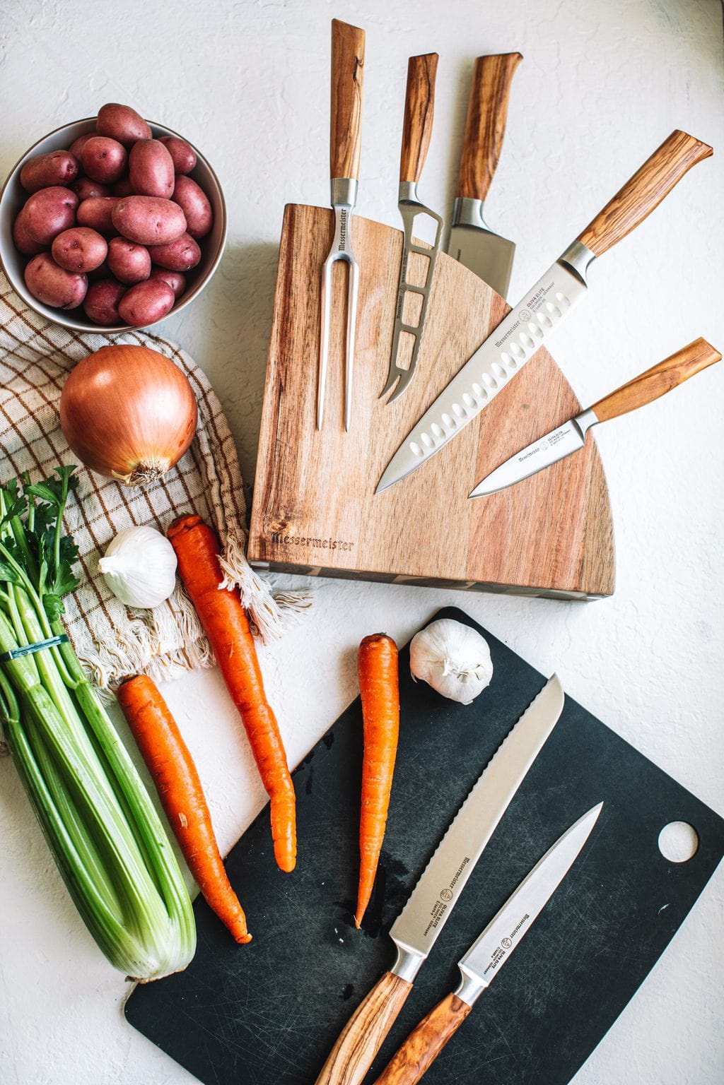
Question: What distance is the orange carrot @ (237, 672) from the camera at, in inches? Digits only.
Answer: 28

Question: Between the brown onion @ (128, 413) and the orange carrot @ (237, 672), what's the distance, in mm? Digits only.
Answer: 204

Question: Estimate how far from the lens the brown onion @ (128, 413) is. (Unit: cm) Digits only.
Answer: 65

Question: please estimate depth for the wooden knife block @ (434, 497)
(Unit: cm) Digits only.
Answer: 68

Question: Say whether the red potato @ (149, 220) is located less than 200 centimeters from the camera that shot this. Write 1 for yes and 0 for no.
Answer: 1

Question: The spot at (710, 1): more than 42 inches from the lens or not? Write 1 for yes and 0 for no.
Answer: 0

